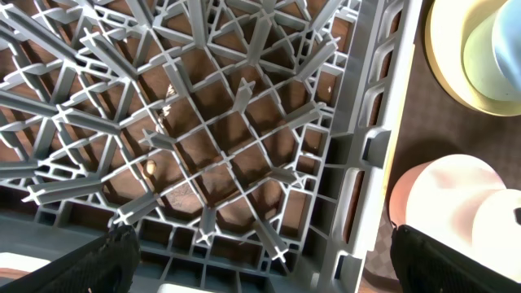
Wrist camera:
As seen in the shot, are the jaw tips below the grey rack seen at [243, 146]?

yes

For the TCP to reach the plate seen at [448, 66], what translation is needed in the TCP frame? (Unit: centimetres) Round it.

right: 21 / up: 2 / forward: 24

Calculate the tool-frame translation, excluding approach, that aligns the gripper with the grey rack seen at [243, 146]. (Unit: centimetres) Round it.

left: 2 / down: 4

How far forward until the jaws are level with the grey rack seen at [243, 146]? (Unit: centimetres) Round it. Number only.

17

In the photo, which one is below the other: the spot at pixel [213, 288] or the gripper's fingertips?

the spot at pixel [213, 288]

